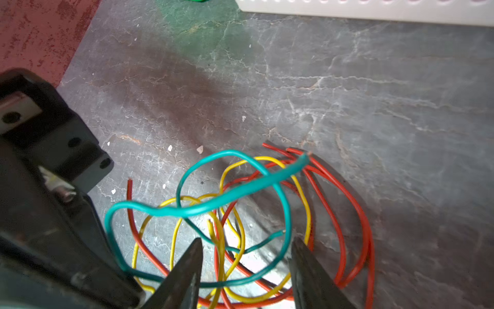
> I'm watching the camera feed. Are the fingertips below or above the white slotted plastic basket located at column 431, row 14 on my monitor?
below
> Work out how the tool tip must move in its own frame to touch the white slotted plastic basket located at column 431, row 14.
right 12.5 cm, up 11.3 cm and forward 8.1 cm
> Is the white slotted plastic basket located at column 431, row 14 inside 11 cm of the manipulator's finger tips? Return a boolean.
false
